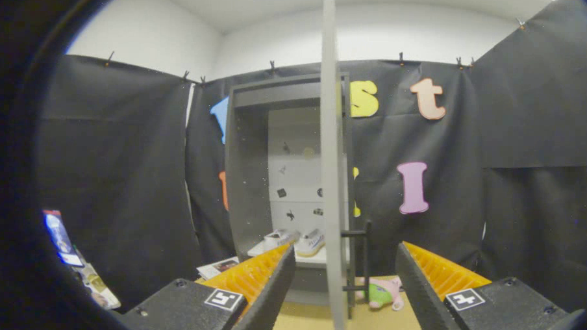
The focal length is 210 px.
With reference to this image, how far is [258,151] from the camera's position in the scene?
2.723 ft

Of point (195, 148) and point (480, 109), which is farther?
point (195, 148)

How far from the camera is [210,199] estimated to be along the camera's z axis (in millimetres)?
1230

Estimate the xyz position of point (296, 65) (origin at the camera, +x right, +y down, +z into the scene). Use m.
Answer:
(-0.015, -0.706, 1.178)

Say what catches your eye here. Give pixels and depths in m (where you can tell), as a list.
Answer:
- plush toy [383, 293]: 0.598 m
- door [330, 188]

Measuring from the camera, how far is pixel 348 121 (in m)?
0.540

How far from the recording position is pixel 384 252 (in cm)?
98.8

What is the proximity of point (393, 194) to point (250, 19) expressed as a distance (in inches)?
90.72

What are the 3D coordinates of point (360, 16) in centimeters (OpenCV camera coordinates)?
(43.7, -139.7, 121.5)

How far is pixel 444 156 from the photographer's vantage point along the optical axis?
89.2 cm

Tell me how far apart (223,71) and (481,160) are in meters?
2.109

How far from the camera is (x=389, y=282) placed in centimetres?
65.5

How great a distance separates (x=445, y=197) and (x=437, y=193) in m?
0.055

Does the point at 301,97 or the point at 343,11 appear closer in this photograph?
the point at 301,97

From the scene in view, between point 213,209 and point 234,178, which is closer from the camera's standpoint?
point 234,178

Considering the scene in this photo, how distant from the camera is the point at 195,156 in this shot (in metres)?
1.259

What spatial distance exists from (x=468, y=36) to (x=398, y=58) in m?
0.808

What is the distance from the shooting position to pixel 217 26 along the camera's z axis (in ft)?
5.362
